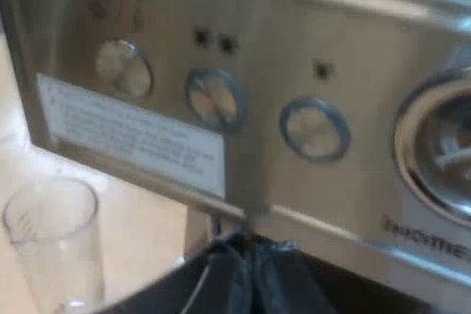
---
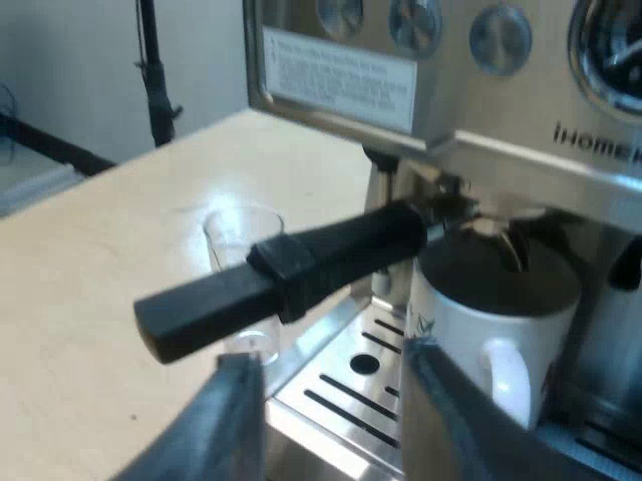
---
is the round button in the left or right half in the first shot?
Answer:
left
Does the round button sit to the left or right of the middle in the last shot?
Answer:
right
